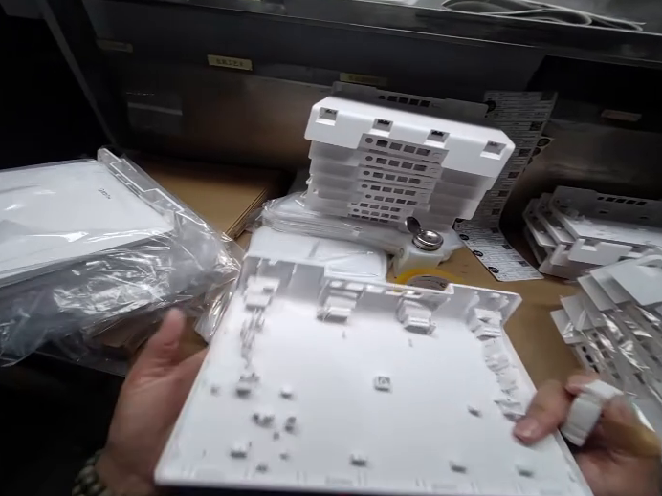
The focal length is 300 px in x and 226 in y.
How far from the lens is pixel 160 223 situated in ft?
0.870

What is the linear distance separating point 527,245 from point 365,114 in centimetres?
45.6

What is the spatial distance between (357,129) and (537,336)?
444mm

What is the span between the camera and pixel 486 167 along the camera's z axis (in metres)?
0.332

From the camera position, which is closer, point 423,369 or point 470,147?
point 423,369

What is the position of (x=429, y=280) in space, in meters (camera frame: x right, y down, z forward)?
(0.140, 0.060, 0.431)

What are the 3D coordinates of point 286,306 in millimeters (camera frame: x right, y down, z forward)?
(-35, 60, 238)

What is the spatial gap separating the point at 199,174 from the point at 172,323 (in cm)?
54.1

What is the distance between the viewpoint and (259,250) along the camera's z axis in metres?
0.475

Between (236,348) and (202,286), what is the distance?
18.9 centimetres

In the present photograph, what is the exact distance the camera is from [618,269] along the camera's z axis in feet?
1.135

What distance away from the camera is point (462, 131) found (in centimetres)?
32.3

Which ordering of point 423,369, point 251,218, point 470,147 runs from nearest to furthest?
point 423,369 → point 470,147 → point 251,218

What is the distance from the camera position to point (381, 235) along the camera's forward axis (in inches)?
19.47

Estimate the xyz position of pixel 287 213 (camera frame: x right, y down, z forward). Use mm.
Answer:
(-75, -79, 505)

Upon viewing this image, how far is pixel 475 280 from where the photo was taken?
0.493m

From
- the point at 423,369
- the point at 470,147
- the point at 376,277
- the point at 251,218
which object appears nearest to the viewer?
the point at 423,369

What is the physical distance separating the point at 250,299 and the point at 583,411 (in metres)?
0.232

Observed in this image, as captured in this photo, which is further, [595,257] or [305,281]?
[595,257]

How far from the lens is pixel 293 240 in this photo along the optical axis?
496 millimetres

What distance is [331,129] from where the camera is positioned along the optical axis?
331 millimetres

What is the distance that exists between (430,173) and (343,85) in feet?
0.728
